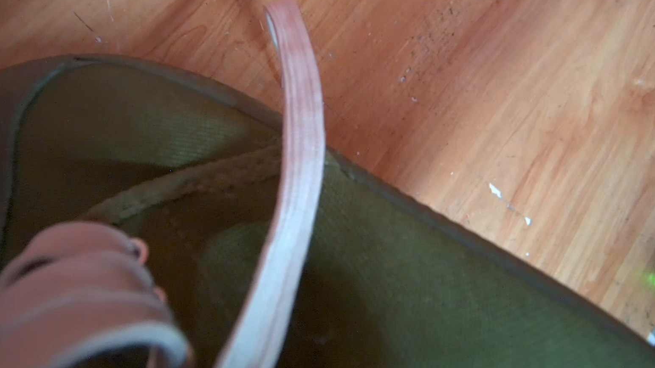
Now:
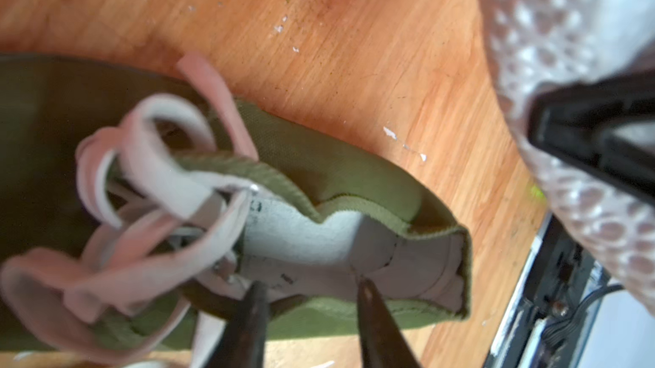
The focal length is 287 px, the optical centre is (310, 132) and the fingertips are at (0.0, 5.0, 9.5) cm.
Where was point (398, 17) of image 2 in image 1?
[514, 76]
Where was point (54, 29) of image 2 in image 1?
[225, 64]
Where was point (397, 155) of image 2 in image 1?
[501, 215]
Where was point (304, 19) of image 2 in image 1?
[425, 71]
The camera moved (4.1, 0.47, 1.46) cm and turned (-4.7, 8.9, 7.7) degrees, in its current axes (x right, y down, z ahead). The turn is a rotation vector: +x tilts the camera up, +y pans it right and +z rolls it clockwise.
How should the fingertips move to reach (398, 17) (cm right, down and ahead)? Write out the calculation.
Same point in image 1: (514, 76)
Lens distortion: small
Without the rotation = (514, 76) rotated by (4.7, -8.9, -7.7) degrees = (447, 35)
Parallax in x = 447 - 398 = 49 px
Pixels from centre = 447 - 310 = 137 px
Depth = (focal length * move right - pixels from centre * move ahead) / parallax = (287 * 4.1 - 137 * 1.46) / 49 = (1176.7 - 200.02) / 49 = 976.68 / 49 = 19.9 cm
Right of the camera ≈ 6.1 cm
Down from the camera ≈ -7.5 cm
From the fingertips = (right, down, depth) - fingertips = (6.1, -7.5, 19.9) - (0.0, 5.0, 9.5) = (6.1, -12.5, 10.4) cm
Between the fingers? no
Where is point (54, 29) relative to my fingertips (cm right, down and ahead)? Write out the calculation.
Same point in image 1: (225, 64)
Lens distortion: small
Without the rotation = (225, 64) rotated by (4.7, -8.9, -7.7) degrees = (160, 50)
Parallax in x = 160 - 54 = 106 px
Pixels from centre = 160 - 310 = -150 px
Depth = (focal length * move right - pixels from centre * move ahead) / parallax = (287 * 4.1 - (-150) * 1.46) / 106 = (1176.7 - (-219)) / 106 = 1395.7 / 106 = 13.2 cm
Right of the camera ≈ -11.9 cm
Down from the camera ≈ -4.5 cm
From the fingertips = (right, down, depth) - fingertips = (-11.9, -4.5, 13.2) - (0.0, 5.0, 9.5) = (-11.9, -9.5, 3.7) cm
Between the fingers? no
